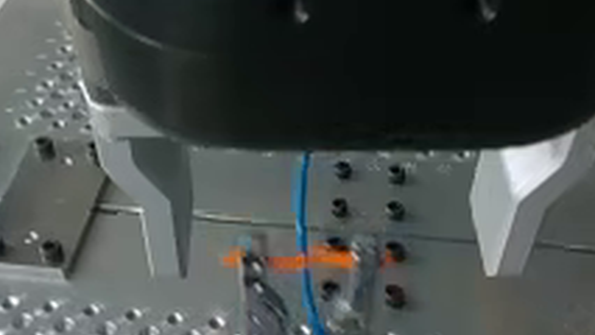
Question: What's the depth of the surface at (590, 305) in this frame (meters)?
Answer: 0.403 m

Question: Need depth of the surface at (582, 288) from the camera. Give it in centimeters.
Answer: 41.2 cm

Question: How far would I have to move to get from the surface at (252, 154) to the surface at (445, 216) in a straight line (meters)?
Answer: 0.115 m

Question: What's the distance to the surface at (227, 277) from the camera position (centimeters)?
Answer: 41.6 cm

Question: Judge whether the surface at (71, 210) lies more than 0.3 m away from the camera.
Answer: Yes

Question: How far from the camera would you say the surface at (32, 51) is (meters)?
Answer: 0.567 m

